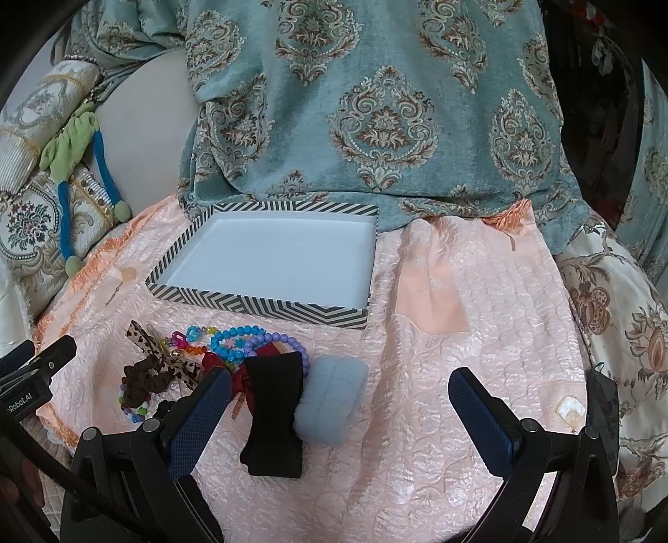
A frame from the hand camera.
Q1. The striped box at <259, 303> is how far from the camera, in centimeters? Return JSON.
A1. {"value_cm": 28.5}

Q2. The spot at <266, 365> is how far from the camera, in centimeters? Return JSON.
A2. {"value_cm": 21.1}

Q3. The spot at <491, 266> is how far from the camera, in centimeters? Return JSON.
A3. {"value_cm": 35.7}

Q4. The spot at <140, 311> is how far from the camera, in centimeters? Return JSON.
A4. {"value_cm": 31.6}

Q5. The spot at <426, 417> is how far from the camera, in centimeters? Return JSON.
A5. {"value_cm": 21.0}

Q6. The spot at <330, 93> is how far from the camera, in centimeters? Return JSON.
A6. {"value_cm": 39.2}

